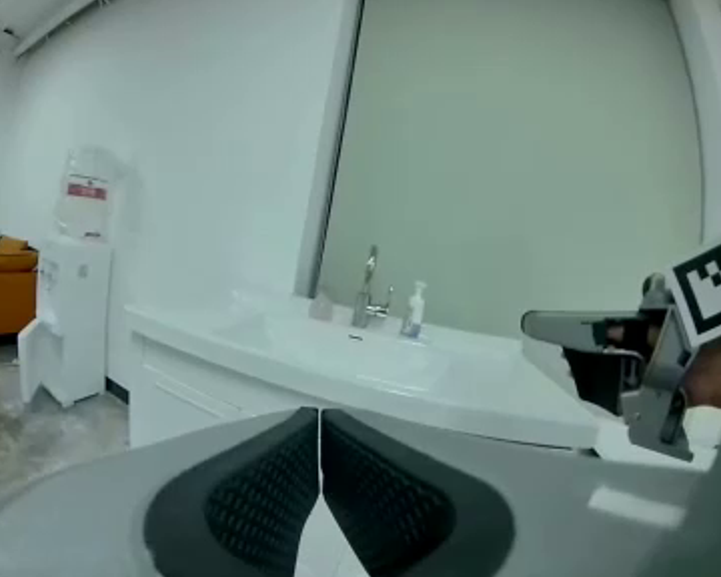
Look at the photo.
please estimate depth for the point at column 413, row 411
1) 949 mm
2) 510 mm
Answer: 2) 510 mm
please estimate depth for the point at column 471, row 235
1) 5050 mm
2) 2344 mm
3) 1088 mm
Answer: 3) 1088 mm
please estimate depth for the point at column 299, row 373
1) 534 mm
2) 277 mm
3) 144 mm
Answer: 1) 534 mm
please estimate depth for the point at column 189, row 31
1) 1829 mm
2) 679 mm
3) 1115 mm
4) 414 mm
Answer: 3) 1115 mm
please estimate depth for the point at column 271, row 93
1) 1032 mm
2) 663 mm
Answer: 1) 1032 mm
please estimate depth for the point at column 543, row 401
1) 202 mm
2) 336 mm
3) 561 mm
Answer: 3) 561 mm
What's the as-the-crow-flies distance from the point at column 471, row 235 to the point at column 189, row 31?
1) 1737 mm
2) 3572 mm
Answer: 1) 1737 mm
